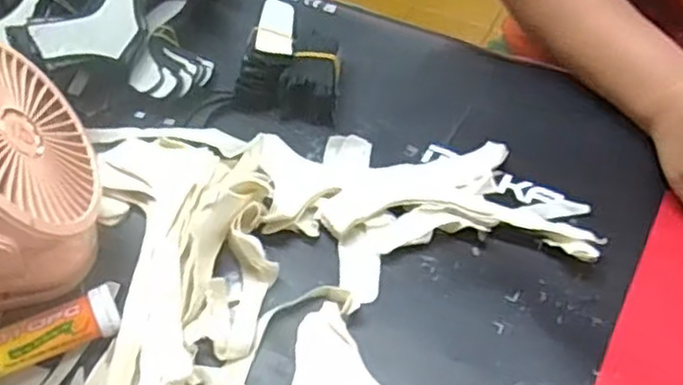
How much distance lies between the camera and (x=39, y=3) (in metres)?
0.549

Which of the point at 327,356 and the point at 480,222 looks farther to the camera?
the point at 480,222

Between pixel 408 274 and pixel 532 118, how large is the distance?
0.164 meters

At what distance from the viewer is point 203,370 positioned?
0.409 meters

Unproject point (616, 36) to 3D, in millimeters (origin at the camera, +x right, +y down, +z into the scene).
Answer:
(197, -112, 532)

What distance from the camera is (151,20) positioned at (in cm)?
54.9

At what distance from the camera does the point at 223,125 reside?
0.536m

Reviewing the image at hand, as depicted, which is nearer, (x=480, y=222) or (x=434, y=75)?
(x=480, y=222)

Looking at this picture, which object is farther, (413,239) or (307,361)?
(413,239)

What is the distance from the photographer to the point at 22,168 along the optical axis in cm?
37.0

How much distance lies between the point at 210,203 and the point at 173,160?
60mm

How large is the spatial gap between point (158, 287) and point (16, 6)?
0.286 m

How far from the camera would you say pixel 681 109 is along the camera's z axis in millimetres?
497

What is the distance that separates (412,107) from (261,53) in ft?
0.398

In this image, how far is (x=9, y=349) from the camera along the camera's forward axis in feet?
1.309

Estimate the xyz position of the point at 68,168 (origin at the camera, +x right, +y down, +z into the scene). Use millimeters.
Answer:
(-161, -14, 407)

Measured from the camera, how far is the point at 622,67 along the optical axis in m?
0.529

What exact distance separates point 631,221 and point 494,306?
11.7 centimetres

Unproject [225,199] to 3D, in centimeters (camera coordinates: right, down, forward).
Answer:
(-7.3, 0.4, 44.3)

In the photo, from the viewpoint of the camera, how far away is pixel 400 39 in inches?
23.52

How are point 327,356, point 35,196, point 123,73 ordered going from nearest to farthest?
point 35,196 → point 327,356 → point 123,73

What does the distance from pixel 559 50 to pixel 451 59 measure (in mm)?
81

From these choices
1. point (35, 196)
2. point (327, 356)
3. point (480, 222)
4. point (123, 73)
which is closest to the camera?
point (35, 196)
